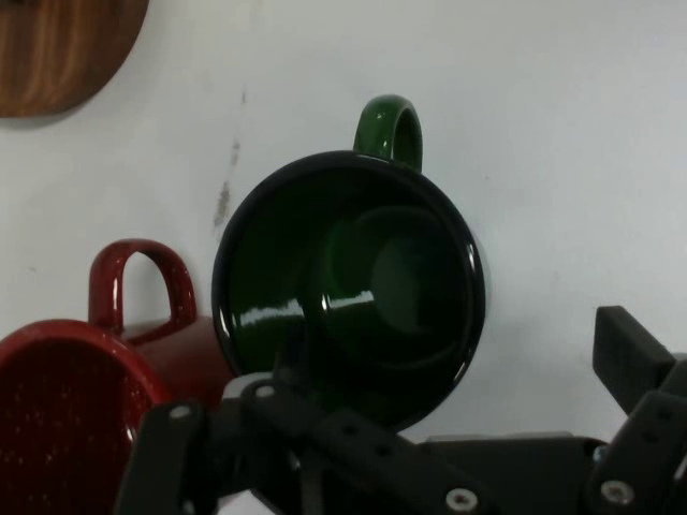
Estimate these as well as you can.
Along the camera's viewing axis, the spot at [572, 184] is 0.247 m out.
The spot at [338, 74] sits 0.278 m from the camera.
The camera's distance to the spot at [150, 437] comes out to 0.119 m.
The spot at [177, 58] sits 0.304 m from the camera.
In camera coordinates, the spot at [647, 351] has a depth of 0.153 m.
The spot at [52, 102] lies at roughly 0.314 m from the camera.
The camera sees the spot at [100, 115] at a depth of 0.318 m.
